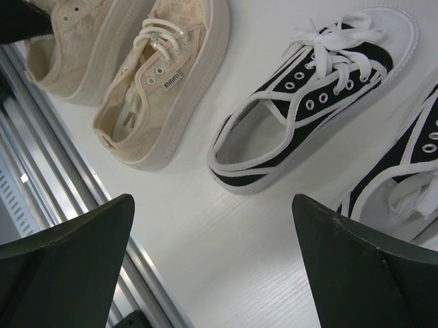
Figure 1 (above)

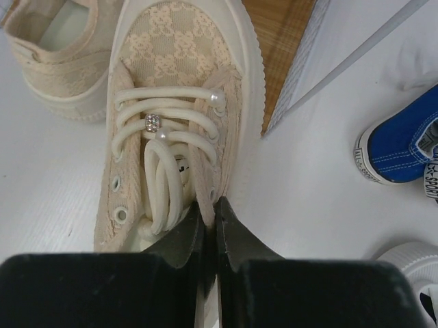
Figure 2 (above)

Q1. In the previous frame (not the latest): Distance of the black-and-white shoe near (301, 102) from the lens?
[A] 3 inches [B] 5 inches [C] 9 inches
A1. C

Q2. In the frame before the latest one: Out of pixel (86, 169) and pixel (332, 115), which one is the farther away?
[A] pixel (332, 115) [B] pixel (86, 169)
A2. B

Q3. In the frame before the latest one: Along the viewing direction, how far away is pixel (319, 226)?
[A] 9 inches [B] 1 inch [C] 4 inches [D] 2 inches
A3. C

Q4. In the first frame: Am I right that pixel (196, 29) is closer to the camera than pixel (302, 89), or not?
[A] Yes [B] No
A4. B

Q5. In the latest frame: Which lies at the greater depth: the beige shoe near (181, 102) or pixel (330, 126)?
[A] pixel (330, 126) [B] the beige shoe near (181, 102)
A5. A

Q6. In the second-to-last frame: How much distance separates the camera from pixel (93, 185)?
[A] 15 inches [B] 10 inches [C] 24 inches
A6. A

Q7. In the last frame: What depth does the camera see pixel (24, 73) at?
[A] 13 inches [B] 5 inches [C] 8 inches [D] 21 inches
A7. C

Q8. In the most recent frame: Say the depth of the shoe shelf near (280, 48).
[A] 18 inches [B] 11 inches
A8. B

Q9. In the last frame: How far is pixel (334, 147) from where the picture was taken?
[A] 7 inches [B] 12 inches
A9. B

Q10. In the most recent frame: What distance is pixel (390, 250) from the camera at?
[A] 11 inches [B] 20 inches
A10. A

